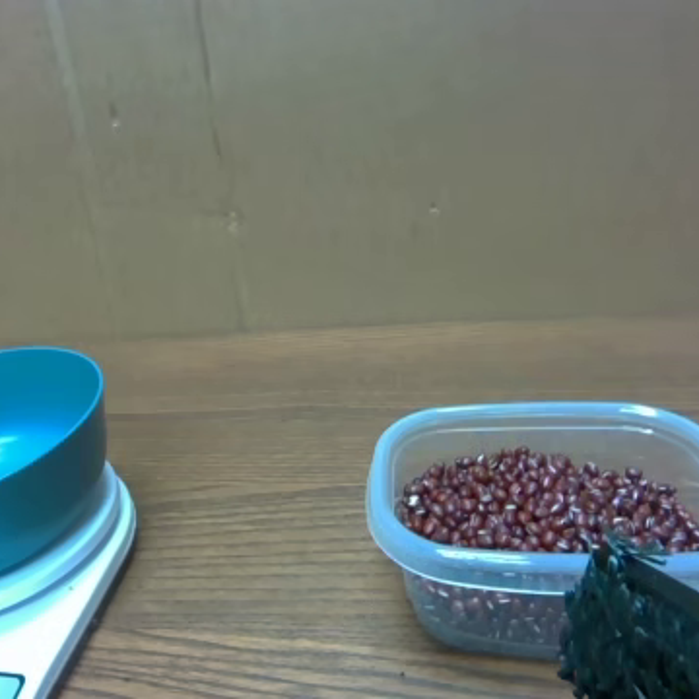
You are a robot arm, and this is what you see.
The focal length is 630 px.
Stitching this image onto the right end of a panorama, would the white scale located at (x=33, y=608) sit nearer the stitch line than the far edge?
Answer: yes
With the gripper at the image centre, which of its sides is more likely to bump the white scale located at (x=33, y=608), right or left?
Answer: left
